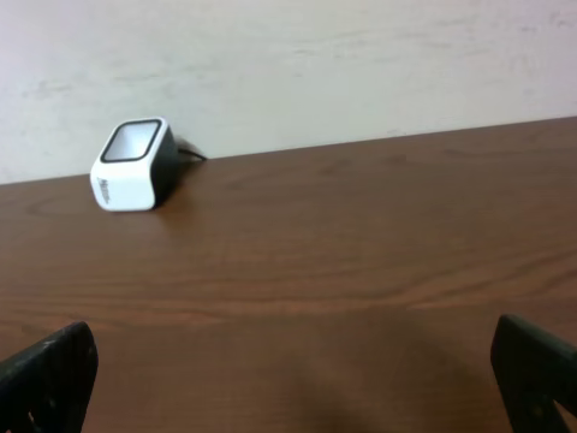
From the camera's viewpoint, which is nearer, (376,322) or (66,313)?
(376,322)

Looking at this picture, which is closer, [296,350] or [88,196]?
[296,350]

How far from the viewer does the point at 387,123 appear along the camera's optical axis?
1.885ft

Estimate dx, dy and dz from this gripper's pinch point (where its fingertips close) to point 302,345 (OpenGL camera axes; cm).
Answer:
(1.1, -6.2, -19.7)

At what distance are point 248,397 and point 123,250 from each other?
0.820 feet

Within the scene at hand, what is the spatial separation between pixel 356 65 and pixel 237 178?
0.740ft

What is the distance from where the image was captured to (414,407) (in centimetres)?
24.2

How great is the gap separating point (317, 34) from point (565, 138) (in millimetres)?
353

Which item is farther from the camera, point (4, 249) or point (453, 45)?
point (453, 45)

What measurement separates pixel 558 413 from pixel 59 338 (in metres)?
0.11

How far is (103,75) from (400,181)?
44.1 centimetres

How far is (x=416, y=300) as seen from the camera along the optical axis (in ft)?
1.03

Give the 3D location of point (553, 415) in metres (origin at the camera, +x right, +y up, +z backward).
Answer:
(0.055, -0.042, -0.081)

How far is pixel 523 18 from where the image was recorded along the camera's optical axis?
0.49m

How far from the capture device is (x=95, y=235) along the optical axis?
475mm

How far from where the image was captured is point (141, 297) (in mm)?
365

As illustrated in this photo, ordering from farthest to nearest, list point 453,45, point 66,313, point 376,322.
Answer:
point 453,45
point 66,313
point 376,322

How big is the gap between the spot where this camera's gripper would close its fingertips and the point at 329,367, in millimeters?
195

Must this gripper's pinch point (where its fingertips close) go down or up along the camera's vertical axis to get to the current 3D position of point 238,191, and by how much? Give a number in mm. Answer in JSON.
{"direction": "up", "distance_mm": 67}

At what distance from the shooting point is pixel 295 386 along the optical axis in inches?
10.44

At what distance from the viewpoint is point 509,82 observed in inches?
21.11

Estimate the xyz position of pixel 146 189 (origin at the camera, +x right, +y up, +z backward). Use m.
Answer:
(-0.177, 0.034, -0.483)

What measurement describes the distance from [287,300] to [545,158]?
371 millimetres

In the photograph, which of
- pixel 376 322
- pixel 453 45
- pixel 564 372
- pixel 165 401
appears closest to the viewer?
pixel 564 372

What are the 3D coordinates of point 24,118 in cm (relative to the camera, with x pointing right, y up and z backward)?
(-41.0, 15.2, -59.9)

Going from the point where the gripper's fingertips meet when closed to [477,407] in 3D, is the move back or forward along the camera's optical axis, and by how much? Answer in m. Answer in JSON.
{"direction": "forward", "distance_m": 0.140}

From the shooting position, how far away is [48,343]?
0.08m
